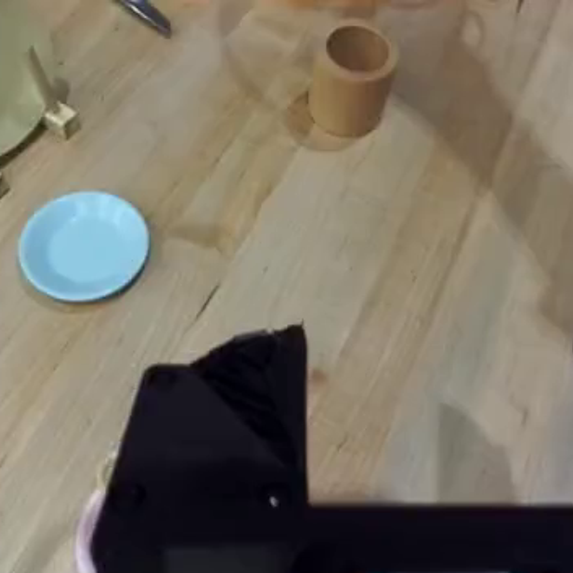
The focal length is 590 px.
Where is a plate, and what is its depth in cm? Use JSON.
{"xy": [83, 244], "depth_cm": 37.5}
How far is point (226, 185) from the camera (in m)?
0.41
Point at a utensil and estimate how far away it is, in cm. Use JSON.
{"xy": [153, 23], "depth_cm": 46.4}
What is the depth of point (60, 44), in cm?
45.0
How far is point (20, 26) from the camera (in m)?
0.36
